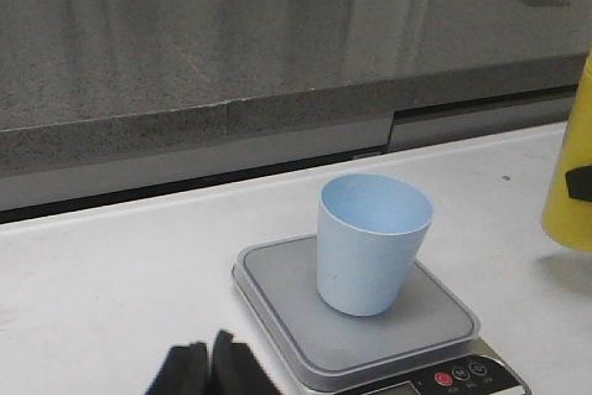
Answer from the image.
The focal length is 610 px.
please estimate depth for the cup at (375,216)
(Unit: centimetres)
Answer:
~44.0 centimetres
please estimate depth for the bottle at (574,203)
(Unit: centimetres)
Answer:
~46.8 centimetres
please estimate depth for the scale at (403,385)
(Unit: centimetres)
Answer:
~41.0 centimetres
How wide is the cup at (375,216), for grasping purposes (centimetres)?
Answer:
~6.5 centimetres
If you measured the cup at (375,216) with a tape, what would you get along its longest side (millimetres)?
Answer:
~100 millimetres
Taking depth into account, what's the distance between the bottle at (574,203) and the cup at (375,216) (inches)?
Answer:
~6.3 inches
